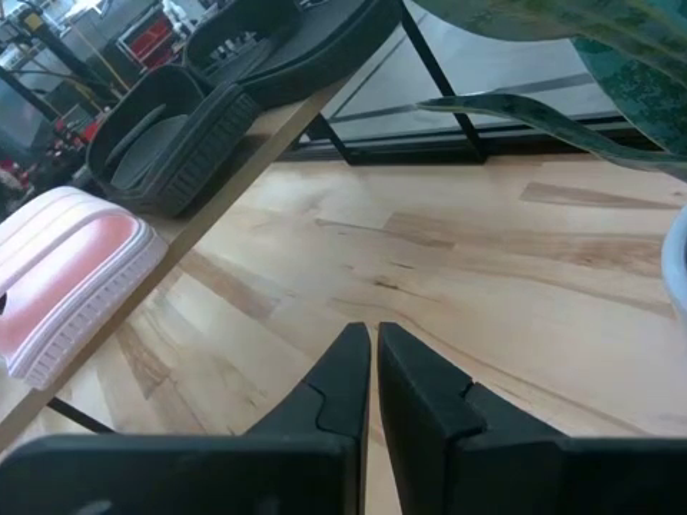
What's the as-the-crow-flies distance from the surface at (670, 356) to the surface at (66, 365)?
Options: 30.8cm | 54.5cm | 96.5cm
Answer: 30.8cm
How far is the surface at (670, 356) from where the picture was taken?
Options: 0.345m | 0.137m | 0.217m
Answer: 0.217m
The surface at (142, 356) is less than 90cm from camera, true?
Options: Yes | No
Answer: Yes
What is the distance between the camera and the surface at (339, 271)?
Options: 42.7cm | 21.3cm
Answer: 42.7cm
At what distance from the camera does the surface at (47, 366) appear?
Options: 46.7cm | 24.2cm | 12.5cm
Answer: 24.2cm
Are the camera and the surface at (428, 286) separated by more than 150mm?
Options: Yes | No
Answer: Yes
